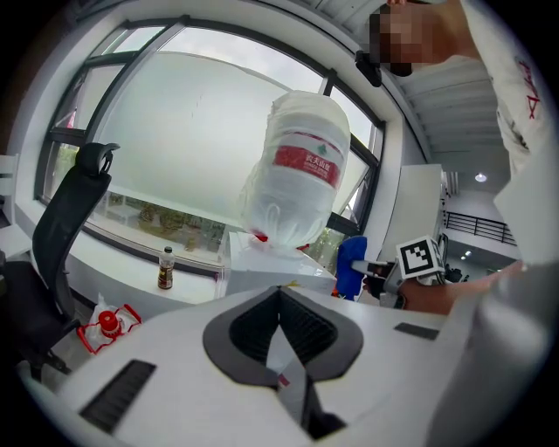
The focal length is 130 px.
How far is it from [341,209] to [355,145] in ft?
2.320

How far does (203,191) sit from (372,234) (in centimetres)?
152.9

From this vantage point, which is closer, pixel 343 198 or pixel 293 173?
pixel 293 173

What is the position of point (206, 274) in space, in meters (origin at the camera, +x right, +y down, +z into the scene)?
(-0.518, 0.372, 0.833)

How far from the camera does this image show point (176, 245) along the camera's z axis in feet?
2.663

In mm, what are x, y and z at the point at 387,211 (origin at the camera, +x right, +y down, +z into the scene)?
(1056, -105, 1079)

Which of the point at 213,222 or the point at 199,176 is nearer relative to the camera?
the point at 199,176

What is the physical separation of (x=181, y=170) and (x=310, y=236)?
90.3 centimetres

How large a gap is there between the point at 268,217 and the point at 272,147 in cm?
18.3

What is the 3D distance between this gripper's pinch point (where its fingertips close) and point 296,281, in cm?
19.1

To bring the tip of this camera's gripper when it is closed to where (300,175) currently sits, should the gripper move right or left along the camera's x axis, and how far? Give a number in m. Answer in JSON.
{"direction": "right", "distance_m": 0.040}

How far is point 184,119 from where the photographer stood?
64.3cm

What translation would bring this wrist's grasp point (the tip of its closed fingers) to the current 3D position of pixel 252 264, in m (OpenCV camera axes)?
(-0.064, 0.034, 0.155)

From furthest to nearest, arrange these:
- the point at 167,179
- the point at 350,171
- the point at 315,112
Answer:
the point at 350,171
the point at 167,179
the point at 315,112

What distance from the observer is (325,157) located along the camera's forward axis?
0.951ft

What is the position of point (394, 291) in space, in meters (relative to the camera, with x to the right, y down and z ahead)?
(0.210, 0.126, 0.179)

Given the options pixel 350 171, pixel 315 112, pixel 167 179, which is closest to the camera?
pixel 315 112

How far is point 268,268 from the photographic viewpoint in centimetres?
26.5

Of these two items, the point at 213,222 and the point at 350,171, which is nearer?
the point at 213,222

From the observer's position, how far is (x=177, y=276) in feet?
2.266

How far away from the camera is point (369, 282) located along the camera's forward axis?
27.1 cm

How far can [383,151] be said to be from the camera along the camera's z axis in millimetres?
1212

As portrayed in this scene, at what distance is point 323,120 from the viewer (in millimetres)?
274

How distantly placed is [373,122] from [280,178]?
1.952 m

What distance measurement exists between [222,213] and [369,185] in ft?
4.902

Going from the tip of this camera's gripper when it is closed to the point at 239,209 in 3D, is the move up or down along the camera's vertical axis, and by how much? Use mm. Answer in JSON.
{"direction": "up", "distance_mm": 90}

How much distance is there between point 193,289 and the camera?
0.655 metres
